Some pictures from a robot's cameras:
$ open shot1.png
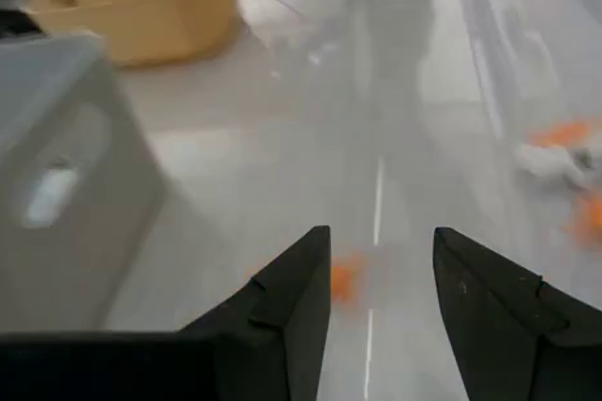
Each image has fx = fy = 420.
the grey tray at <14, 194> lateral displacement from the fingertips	Left 119 millimeters.
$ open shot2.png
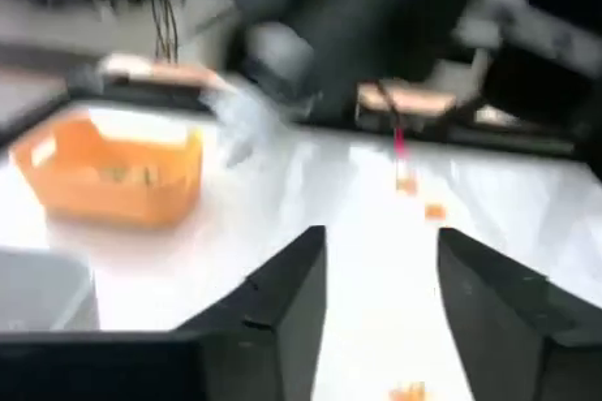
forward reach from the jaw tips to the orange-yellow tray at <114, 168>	325 millimeters.
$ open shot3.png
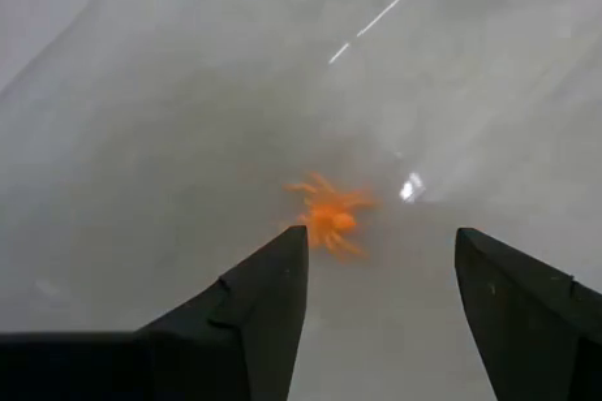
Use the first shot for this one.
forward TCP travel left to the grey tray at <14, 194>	30 millimeters.
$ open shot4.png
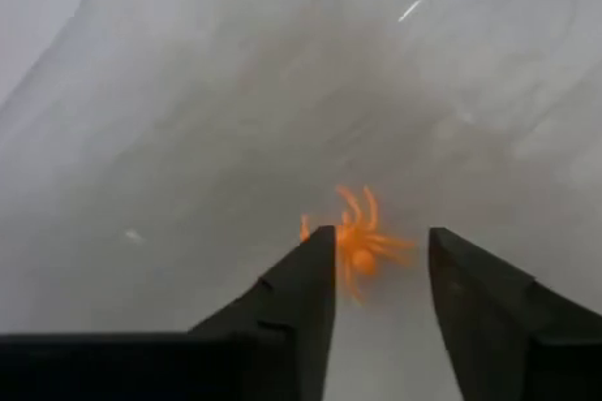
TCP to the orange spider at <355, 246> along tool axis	13 millimeters.
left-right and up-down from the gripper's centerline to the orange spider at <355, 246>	Left 7 millimeters, down 8 millimeters.
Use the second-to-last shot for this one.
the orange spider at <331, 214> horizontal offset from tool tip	Left 15 millimeters.
